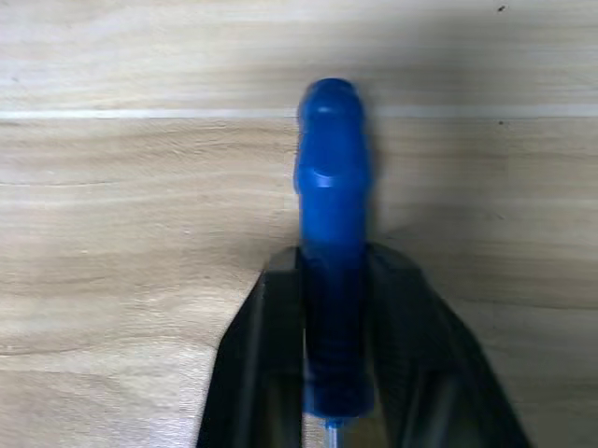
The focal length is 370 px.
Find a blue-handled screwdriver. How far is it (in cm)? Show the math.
Location: (332, 234)
Opposite edges: (333, 78), (333, 417)
Apparent span = 417 - 78 = 339 px
Real span ≈ 8.5 cm
Depth = focal length · real span / apparent span = 370 · 8.5 / 339 = 9.3 cm
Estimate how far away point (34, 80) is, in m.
0.137
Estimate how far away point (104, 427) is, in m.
0.102
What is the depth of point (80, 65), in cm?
13.6
